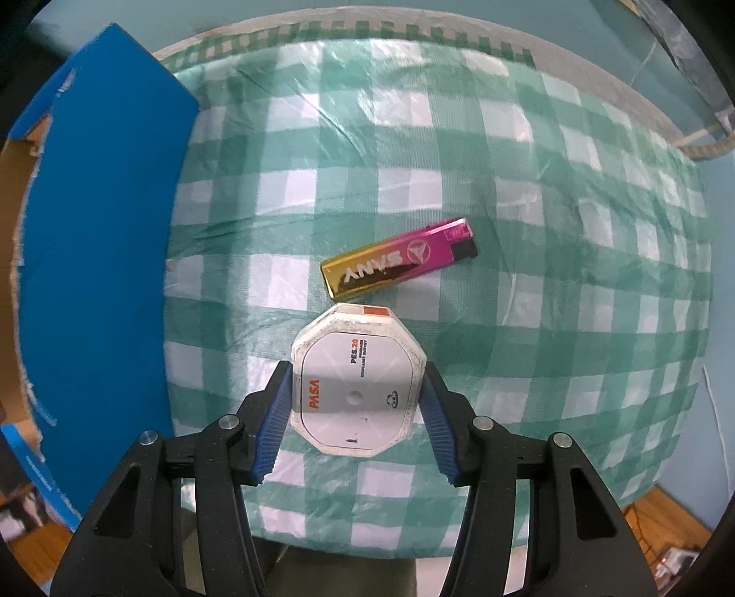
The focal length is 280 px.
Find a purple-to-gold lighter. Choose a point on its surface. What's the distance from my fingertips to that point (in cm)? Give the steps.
Where the fingertips would meet: at (357, 375), depth ≈ 12.9 cm
Purple-to-gold lighter: at (407, 256), depth ≈ 13.6 cm
Forward = object depth - fingertip depth = 13.6 - 12.9 = 0.7 cm
Right of the fingertips ≈ 2.4 cm
Down from the fingertips ≈ -5.7 cm
Distance = √(forward² + right² + down²) = √(0.7² + 2.4² + (-5.7)²) = 6.2 cm
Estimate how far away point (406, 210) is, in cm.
14.7
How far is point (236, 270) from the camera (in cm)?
15.6
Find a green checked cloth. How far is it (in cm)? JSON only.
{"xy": [327, 148], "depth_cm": 14.9}
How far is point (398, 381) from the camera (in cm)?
10.7
